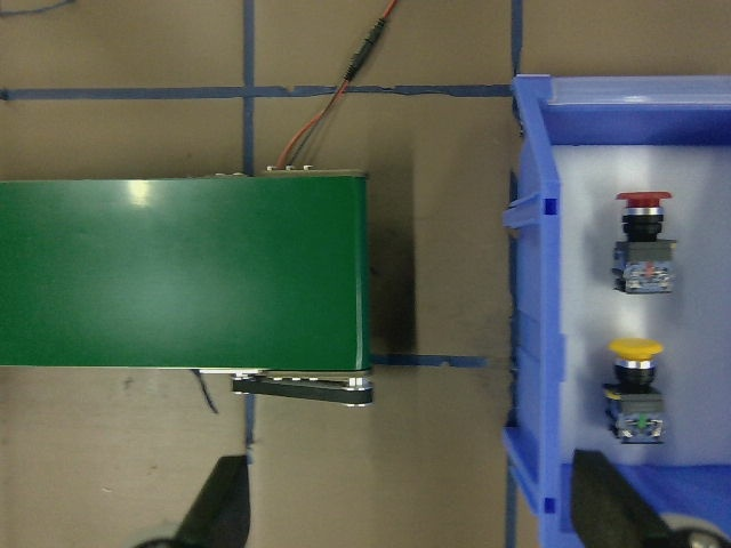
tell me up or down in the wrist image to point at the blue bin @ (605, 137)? up
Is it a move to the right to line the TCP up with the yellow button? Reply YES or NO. YES.
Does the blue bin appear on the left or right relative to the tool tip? right
